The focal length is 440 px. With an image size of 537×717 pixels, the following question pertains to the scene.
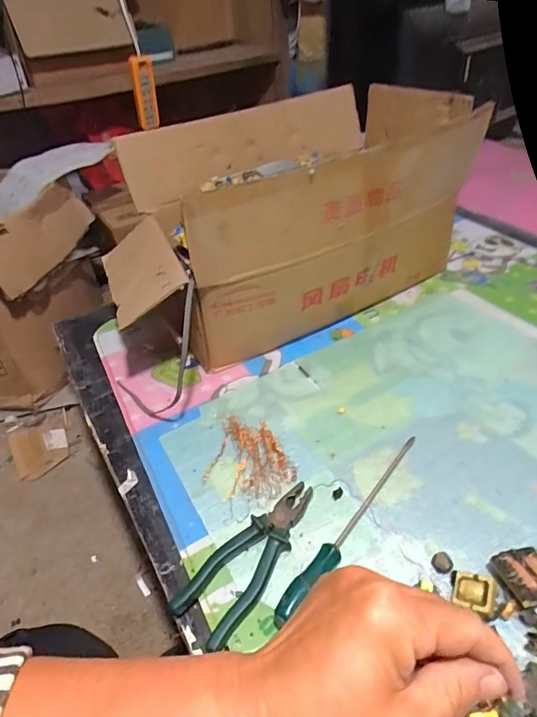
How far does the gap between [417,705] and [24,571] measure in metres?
0.862

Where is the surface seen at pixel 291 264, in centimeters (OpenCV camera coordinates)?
(3.4, -13.8, 64.7)

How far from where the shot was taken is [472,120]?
67.7 centimetres

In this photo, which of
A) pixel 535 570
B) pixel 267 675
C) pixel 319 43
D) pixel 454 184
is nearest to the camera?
pixel 267 675

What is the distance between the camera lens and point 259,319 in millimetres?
696

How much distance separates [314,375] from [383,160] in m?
0.334

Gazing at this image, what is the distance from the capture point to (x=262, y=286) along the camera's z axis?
0.649 m

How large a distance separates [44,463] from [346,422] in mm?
725

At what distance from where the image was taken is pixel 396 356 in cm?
73.1

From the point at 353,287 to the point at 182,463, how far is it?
40.6 centimetres

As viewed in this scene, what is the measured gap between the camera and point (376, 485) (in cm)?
54.7

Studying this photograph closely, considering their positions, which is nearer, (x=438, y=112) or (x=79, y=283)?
(x=438, y=112)

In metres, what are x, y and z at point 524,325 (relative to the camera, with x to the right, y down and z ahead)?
(0.442, -0.057, 0.757)

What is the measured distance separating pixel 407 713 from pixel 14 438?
1.109 meters

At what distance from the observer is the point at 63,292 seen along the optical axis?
106.1cm

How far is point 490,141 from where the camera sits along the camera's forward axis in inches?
66.54

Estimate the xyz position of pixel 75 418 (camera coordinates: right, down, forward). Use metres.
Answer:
(-0.480, 0.148, 1.093)

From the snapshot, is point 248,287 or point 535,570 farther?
point 248,287

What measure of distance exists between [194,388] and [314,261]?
0.278 m

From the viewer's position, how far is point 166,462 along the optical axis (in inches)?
24.16

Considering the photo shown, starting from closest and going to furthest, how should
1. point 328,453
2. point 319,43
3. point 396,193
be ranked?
point 328,453
point 396,193
point 319,43

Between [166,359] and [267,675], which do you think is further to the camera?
[166,359]

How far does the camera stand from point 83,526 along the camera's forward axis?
866mm
